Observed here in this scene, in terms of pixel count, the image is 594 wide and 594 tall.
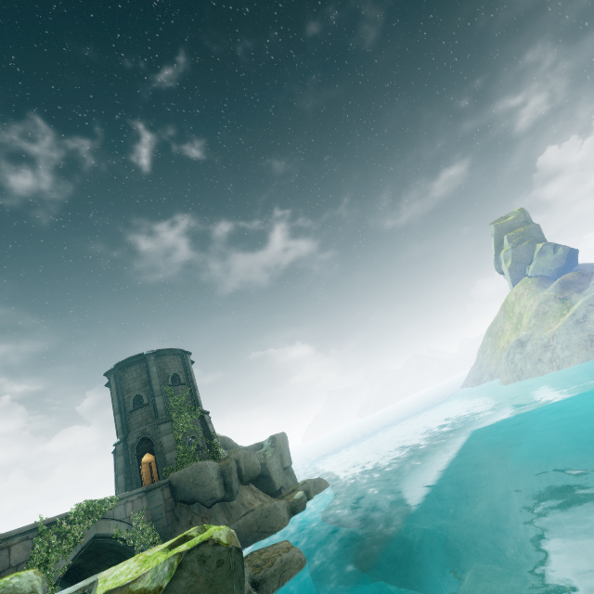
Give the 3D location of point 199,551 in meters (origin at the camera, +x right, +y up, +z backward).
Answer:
(-2.07, -5.37, -6.27)

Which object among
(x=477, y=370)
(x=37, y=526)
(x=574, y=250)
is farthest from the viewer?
(x=477, y=370)

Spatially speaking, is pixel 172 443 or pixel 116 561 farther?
pixel 172 443

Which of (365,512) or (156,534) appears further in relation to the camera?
(365,512)

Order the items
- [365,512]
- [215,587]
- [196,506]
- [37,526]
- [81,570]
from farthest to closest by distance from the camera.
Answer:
[365,512] > [196,506] > [81,570] > [37,526] > [215,587]

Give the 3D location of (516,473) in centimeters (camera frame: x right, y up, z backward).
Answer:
(1681, -1354, -2275)

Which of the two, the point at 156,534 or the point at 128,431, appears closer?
the point at 156,534

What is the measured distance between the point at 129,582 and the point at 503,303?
6607cm

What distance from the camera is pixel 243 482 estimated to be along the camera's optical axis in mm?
21875

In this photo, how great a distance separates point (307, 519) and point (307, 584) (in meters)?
9.63

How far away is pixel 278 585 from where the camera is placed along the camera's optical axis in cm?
998

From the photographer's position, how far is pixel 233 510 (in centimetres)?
1936

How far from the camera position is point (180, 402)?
23531 mm

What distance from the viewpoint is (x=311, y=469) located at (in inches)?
2911

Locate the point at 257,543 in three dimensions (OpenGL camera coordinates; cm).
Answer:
(-223, -1394, -1680)

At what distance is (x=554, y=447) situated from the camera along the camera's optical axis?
21.1 m

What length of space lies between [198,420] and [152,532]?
28.6 ft

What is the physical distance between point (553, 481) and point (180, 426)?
26.2 m

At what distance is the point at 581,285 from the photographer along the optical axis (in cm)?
3394

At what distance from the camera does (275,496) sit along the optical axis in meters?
23.2

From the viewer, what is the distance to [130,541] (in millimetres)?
14312

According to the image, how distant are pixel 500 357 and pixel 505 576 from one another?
39581 mm

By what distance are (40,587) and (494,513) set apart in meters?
28.4
